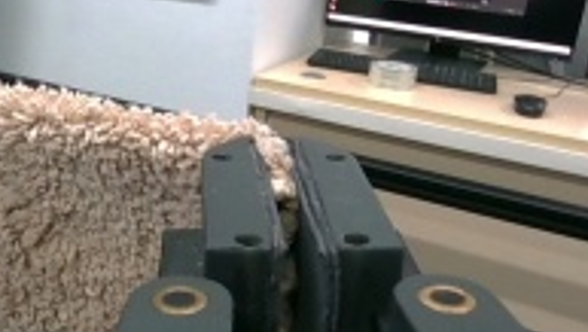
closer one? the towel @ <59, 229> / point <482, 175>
towel @ <59, 229>
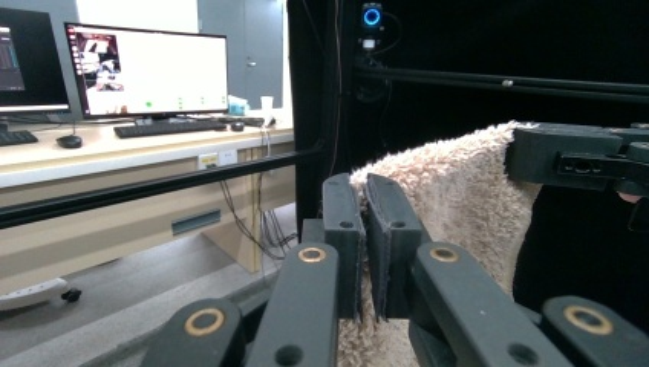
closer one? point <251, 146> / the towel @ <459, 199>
towel @ <459, 199>
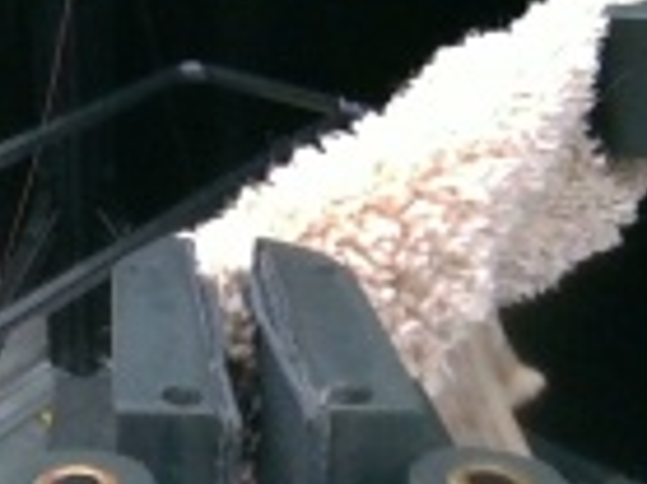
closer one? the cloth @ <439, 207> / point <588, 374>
cloth @ <439, 207>
